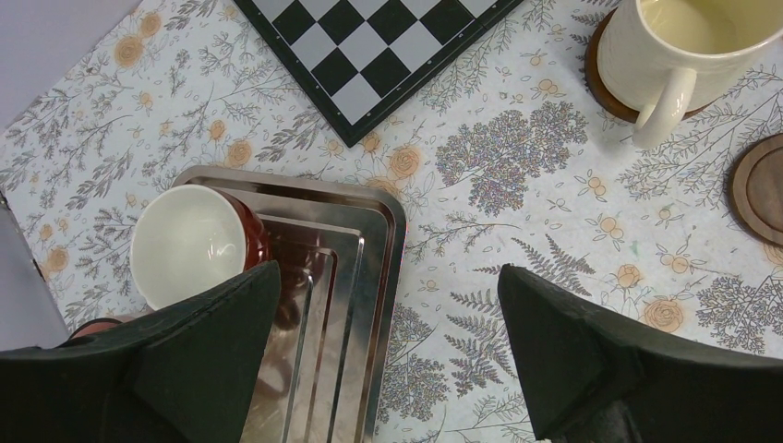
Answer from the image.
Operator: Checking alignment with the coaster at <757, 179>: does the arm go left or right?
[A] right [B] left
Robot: A
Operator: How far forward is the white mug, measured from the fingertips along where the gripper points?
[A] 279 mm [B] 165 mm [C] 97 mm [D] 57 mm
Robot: B
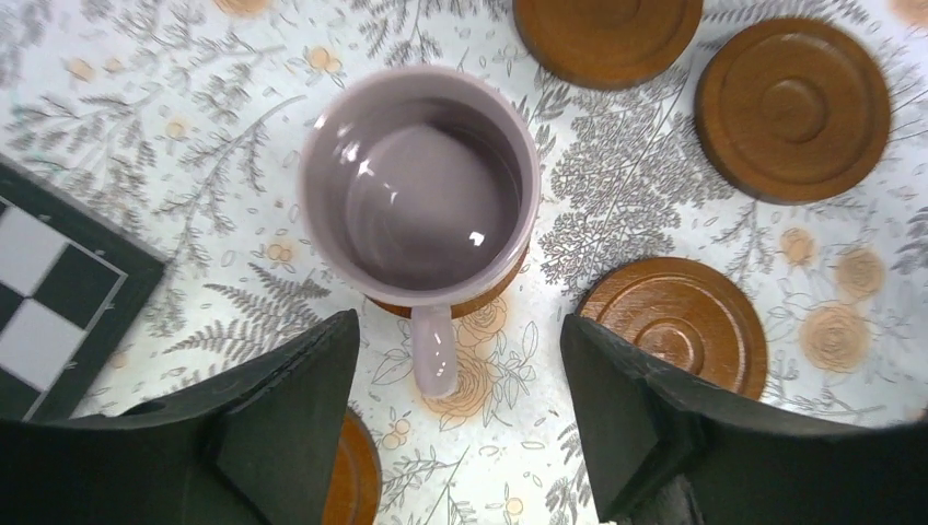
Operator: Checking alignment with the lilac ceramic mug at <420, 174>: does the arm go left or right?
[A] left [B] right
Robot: A
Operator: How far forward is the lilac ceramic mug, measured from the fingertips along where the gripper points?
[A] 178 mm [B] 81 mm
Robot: B
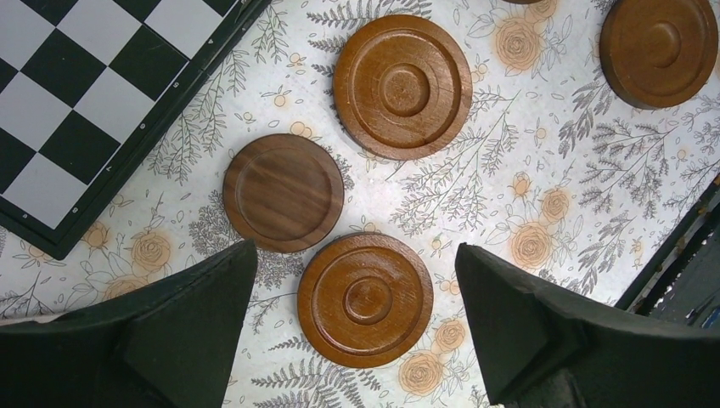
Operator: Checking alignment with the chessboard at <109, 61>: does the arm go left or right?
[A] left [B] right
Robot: A
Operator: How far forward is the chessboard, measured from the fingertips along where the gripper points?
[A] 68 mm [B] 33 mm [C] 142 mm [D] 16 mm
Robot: C
